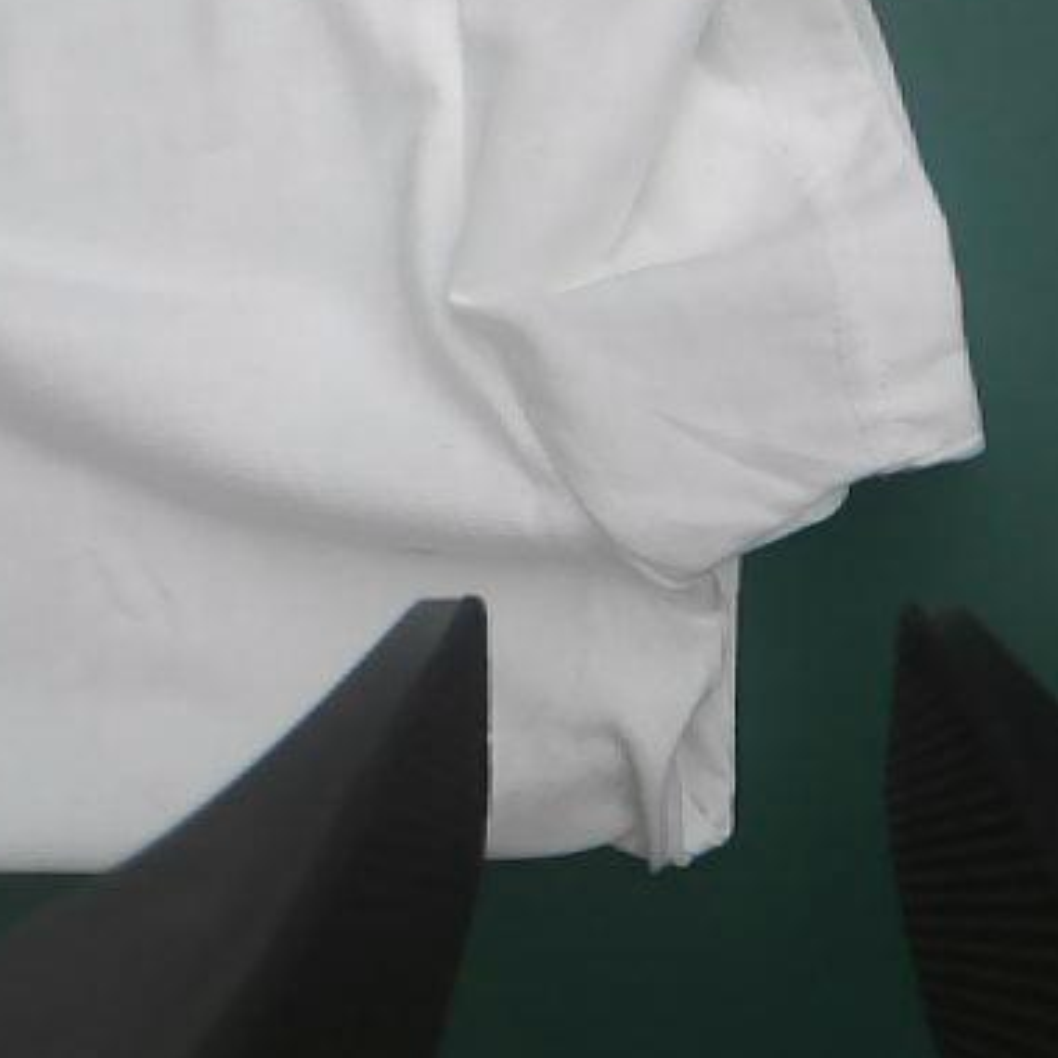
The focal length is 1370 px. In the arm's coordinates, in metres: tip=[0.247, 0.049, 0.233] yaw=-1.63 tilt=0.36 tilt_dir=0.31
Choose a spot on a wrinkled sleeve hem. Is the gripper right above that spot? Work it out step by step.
Wrinkled sleeve hem: pixel (747, 391)
Going straight down, the gripper lands at: (772, 504)
Error right in the image ≈ -0.004 m
Error up in the image ≈ 0.020 m
Image right, in the arm's axes = (cos(yaw), sin(yaw)) = (cos(-1.63), sin(-1.63)) = (-0.059, -0.998)
Image up, in the arm's axes = (-sin(yaw), cos(yaw)) = (0.998, -0.059)
Move = error right × image right + error up × image up = -0.004 × (-0.059, -0.998) + 0.020 × (0.998, -0.059) = (0.020, 0.003) m
New position = tip + move = (0.247, 0.049) + (0.020, 0.003) = (0.267, 0.052) m
Length of the move = √(0.020² + 0.003²) = 0.02022 m
Lined up (within 0.02 m)? 0.02022 ≥ 0.02, so no
